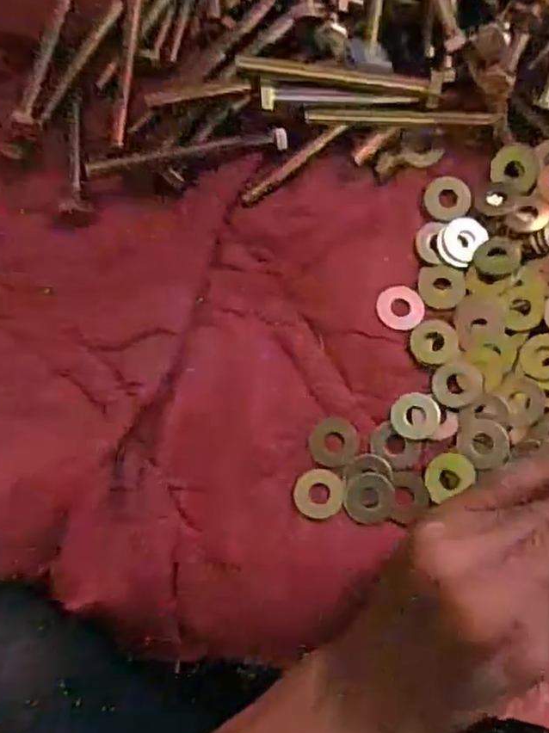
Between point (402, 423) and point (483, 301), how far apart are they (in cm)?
7.7

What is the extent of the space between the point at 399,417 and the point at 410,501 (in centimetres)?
4.2

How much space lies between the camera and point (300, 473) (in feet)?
1.045

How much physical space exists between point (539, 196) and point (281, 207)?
0.137m

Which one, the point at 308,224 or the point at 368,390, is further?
the point at 308,224

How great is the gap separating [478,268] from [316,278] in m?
0.085

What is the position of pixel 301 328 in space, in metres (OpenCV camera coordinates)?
(0.015, -0.019, 0.338)

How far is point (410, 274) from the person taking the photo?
1.123ft

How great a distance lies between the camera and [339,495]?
1.028 feet

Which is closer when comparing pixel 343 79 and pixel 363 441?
pixel 363 441

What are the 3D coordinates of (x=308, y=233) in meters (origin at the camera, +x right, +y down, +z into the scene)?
(0.020, -0.070, 0.357)

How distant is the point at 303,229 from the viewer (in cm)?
35.8

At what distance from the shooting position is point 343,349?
1.091 feet

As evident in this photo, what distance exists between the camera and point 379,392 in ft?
1.063

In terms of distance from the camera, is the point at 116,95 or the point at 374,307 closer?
the point at 374,307

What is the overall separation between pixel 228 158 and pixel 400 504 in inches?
8.12

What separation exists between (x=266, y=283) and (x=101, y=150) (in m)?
0.113

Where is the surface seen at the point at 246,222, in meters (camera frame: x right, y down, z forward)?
(-0.013, -0.075, 0.361)

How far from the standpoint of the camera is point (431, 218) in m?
0.349

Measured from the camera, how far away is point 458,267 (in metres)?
0.339

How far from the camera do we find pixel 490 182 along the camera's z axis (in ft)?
1.144
